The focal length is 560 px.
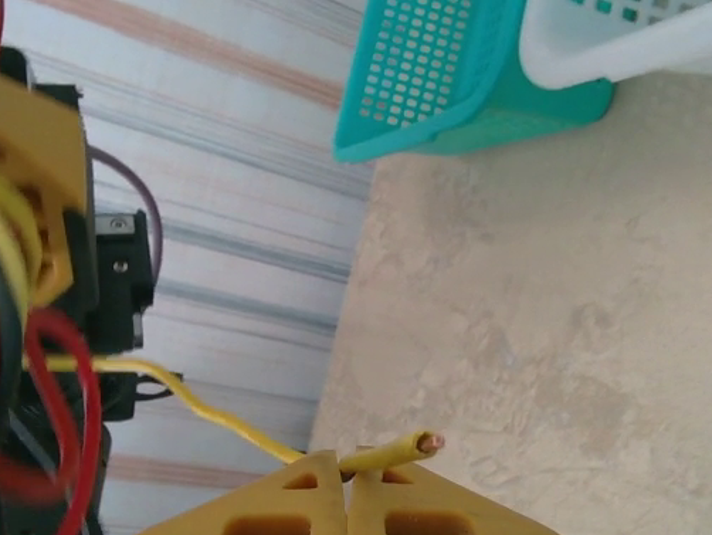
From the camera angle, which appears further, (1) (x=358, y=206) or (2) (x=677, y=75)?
(1) (x=358, y=206)

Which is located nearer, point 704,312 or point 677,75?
point 704,312

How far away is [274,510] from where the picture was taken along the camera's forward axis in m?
0.072

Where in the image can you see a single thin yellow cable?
(386, 451)

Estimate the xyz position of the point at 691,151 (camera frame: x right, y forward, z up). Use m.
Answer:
(0.174, 0.292, 0.060)

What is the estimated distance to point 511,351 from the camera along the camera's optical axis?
0.386 meters

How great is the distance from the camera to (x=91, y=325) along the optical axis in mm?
183

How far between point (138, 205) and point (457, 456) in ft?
1.556

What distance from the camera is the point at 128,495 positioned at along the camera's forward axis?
677 mm

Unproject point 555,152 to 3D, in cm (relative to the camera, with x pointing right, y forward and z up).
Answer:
(13.9, 39.2, 8.0)

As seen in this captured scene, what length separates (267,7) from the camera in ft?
2.333

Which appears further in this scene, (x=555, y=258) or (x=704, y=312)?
(x=555, y=258)

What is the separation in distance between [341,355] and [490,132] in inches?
14.08

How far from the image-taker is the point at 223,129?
700 mm

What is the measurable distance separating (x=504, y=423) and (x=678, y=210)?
6.78 inches

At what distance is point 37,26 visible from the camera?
2.029 feet

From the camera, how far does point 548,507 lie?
12.66 inches

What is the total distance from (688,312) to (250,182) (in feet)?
1.804
